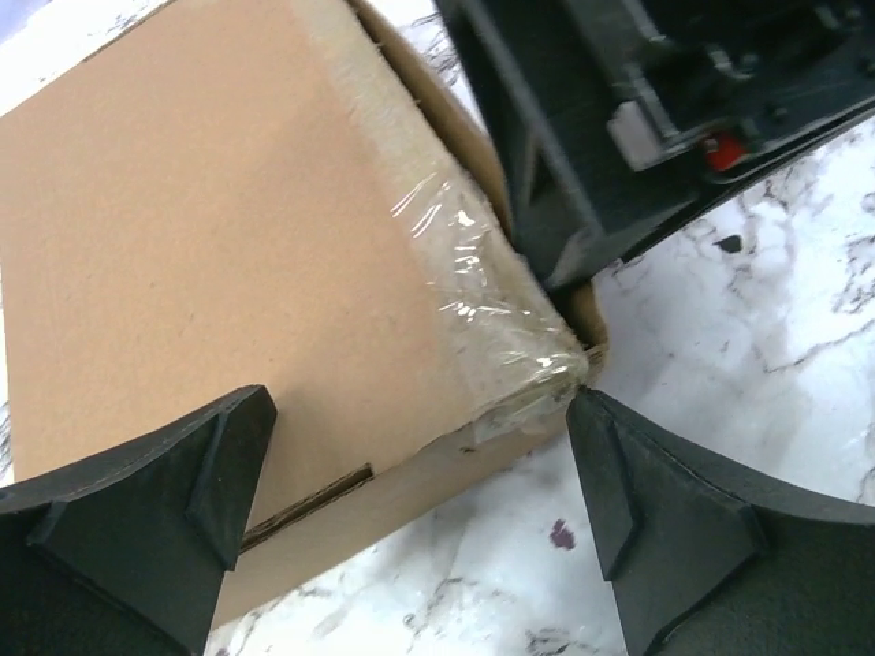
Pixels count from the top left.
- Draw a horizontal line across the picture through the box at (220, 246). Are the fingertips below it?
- Yes.
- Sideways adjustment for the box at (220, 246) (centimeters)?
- 7.1 cm to the left.
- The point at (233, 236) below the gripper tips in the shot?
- No.
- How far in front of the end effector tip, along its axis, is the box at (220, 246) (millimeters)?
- Approx. 63 mm.
